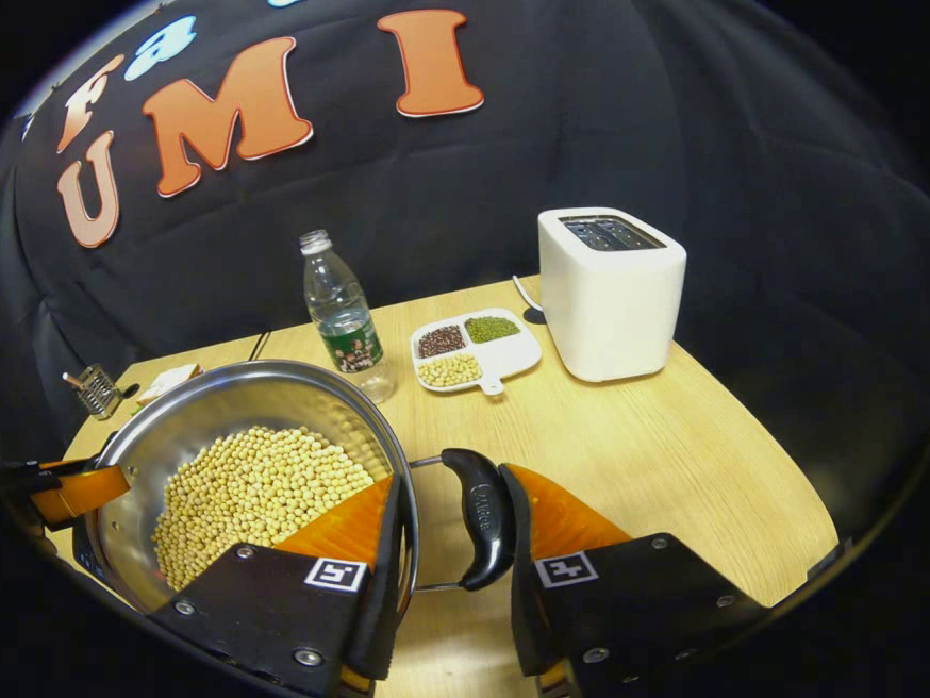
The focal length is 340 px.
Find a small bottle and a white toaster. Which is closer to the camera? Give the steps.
Small bottle: at (337, 302), depth ≈ 34.1 cm
White toaster: at (611, 263), depth ≈ 27.7 cm
Compare the depths: 27.7 < 34.1
Closer to the camera: white toaster
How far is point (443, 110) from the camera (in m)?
0.540
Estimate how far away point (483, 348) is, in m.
0.442
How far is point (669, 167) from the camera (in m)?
0.589
